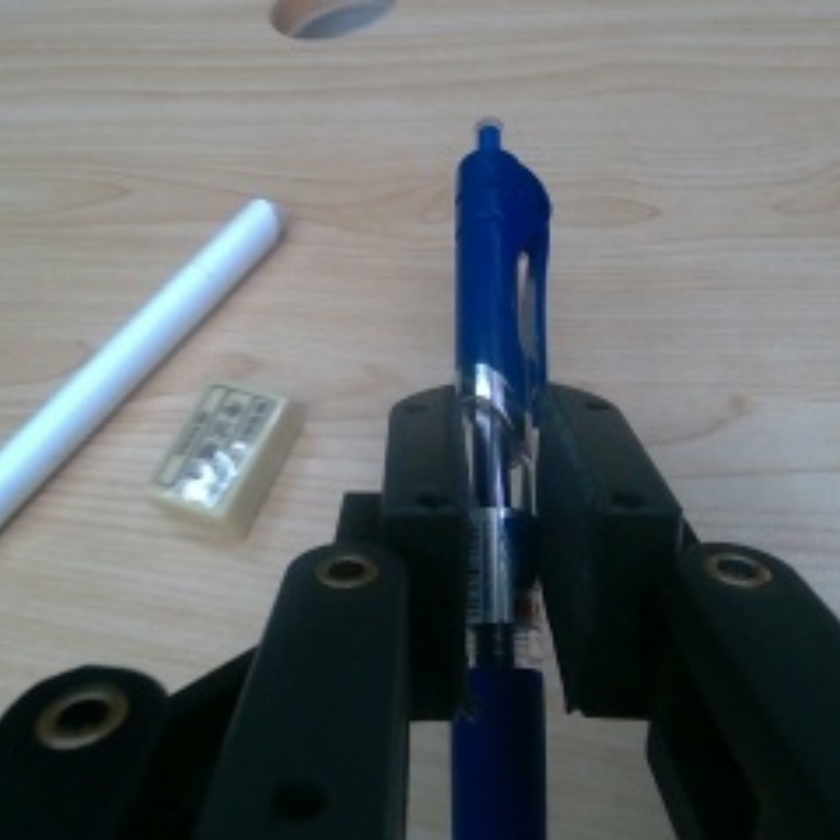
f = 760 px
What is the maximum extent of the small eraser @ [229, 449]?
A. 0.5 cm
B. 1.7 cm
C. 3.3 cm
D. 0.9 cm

C. 3.3 cm

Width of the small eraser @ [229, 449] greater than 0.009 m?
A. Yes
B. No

A. Yes

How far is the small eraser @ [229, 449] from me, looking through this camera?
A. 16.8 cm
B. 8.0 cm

A. 16.8 cm

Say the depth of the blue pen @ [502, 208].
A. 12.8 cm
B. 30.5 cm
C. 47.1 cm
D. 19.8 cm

A. 12.8 cm

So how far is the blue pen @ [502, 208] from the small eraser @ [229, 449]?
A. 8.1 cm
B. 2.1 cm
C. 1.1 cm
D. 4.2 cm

A. 8.1 cm

